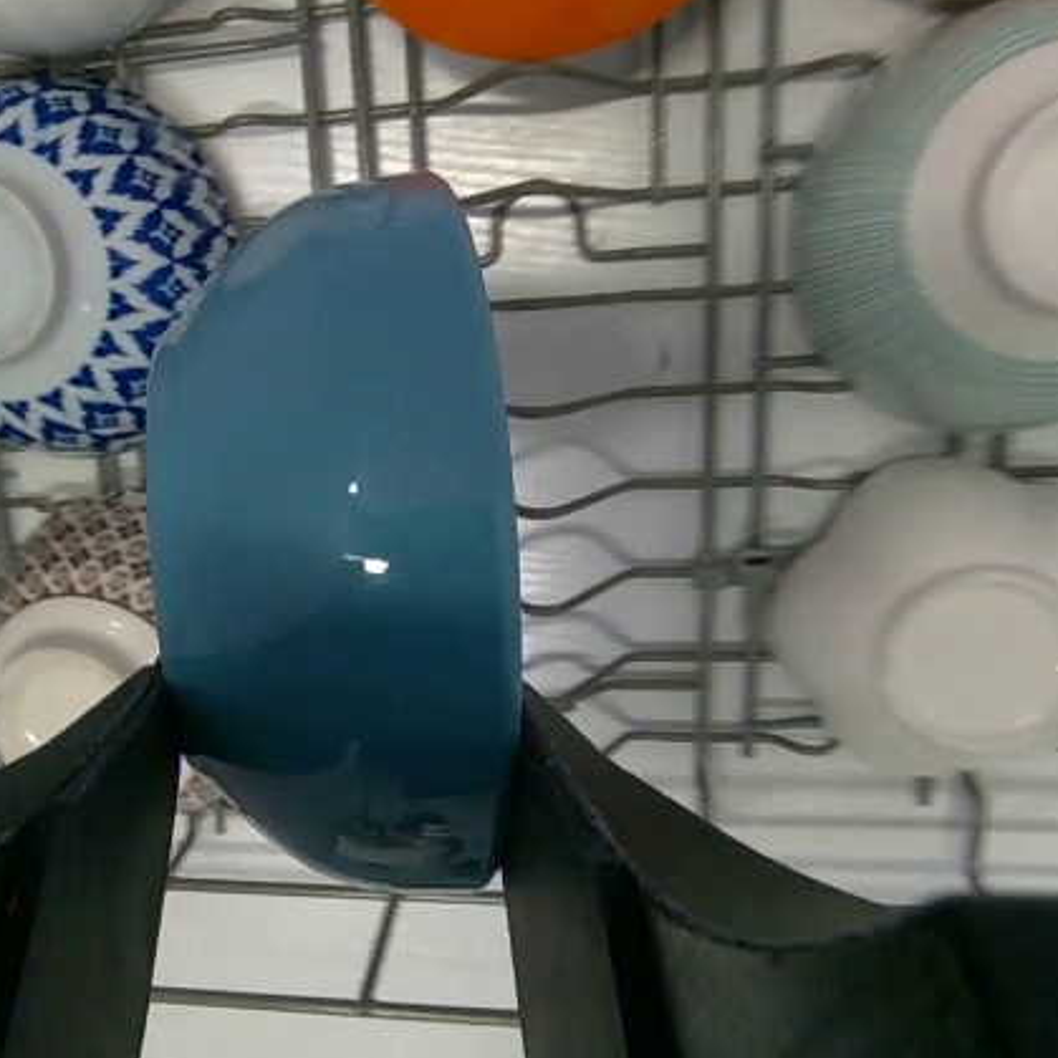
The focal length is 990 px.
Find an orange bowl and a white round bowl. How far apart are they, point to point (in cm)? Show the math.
Orange bowl: at (481, 11), depth ~ 23.7 cm
White round bowl: at (953, 622), depth ~ 26.4 cm
Offset in the image plane ~ 19.7 cm
Depth offset = 26.4 - 23.7 = 2.7 cm
Total distance = sqrt(offset in the image plane**2 + depth offset**2) = sqrt(19.7**2 + 2.7**2) = 19.9 cm
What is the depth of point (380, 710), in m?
0.117
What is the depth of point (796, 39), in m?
0.274
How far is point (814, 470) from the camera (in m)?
0.306
